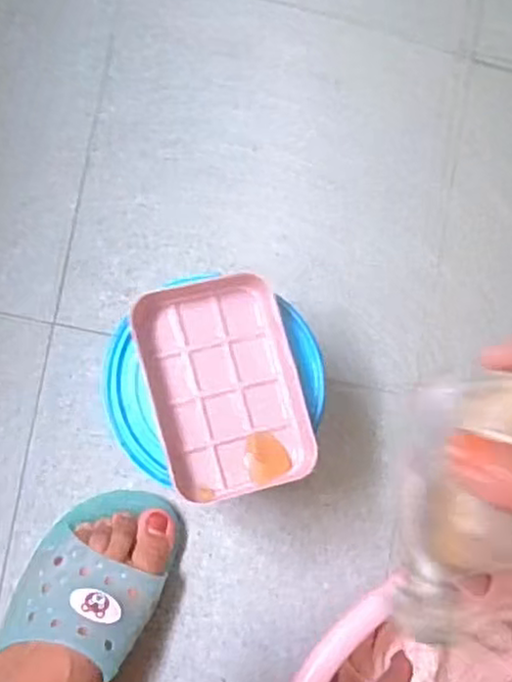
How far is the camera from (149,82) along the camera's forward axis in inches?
22.82

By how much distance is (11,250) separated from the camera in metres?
0.54

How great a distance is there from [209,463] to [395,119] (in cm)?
35.2

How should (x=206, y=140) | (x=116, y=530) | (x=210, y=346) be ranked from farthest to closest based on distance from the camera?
(x=206, y=140) > (x=116, y=530) > (x=210, y=346)

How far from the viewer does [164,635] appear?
514 millimetres

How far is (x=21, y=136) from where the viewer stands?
55.9cm

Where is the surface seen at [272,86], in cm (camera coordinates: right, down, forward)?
(1.2, -20.2, 59.6)

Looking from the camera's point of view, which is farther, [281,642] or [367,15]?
[367,15]

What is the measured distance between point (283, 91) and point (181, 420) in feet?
1.03

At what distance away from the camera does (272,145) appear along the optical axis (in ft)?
1.94

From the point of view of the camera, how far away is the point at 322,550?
54.9 centimetres

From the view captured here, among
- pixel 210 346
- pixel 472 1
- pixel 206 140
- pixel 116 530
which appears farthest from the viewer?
pixel 472 1

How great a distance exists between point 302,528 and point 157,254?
0.805 feet

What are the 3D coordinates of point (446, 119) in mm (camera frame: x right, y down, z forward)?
(159, -183, 625)

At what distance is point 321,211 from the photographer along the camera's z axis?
59.1 centimetres

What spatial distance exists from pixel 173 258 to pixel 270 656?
1.052ft

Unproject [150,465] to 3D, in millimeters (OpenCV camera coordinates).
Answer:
(-64, 75, 417)

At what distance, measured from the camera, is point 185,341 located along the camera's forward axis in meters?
0.42

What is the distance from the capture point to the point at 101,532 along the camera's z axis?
497 mm

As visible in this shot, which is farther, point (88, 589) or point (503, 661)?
point (503, 661)

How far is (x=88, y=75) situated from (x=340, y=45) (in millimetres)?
206

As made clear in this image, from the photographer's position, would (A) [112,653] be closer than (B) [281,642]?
Yes

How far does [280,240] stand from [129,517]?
25.0cm
